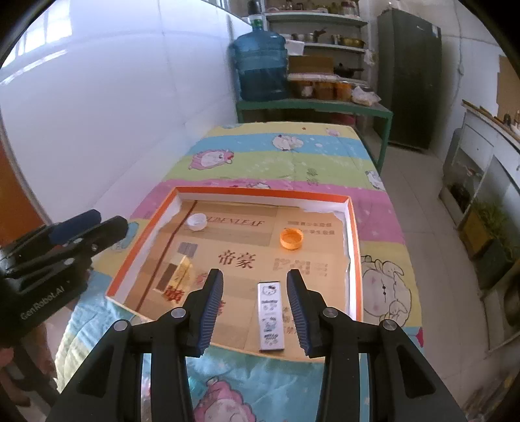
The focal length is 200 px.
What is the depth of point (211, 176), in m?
0.416
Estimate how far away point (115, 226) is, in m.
0.125
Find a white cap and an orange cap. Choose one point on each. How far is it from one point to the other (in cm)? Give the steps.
White cap: pixel (197, 221), depth: about 29.8 cm
Orange cap: pixel (291, 238), depth: about 26.3 cm
Offset across the image: about 13.9 cm
Depth offset = 29.8 - 26.3 = 3.5 cm
Distance = sqrt(offset across the image^2 + depth offset^2) = sqrt(13.9^2 + 3.5^2) = 14.3 cm
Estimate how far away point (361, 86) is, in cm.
81.8
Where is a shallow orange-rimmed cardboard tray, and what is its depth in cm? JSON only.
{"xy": [260, 192], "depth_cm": 31.3}
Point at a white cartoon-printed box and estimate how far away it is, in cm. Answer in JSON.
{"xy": [270, 316], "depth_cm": 19.1}
